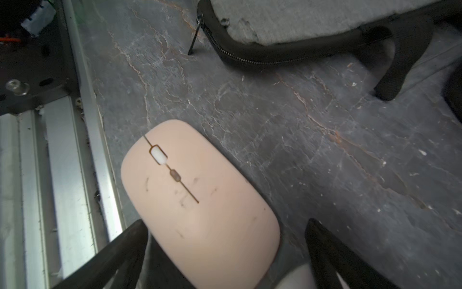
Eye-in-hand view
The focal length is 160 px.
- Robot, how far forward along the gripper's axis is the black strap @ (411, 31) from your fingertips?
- 76mm
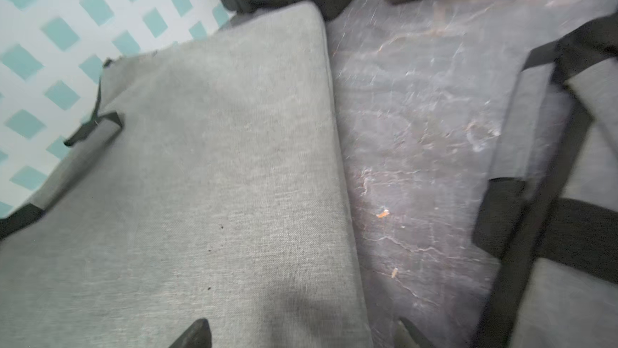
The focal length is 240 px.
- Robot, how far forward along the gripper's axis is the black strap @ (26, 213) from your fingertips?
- 122mm
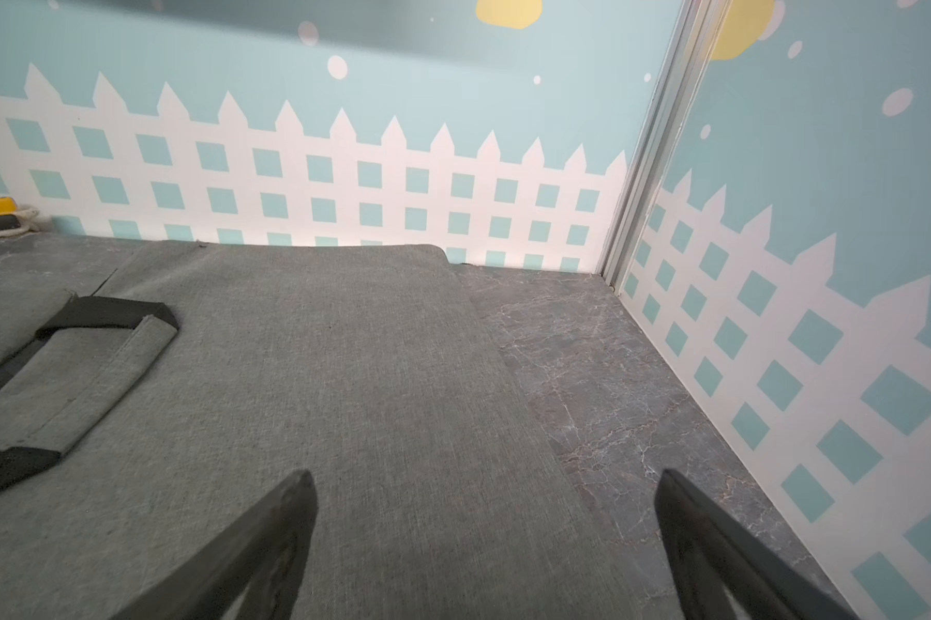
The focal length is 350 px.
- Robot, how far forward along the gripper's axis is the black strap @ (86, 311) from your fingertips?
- 158mm
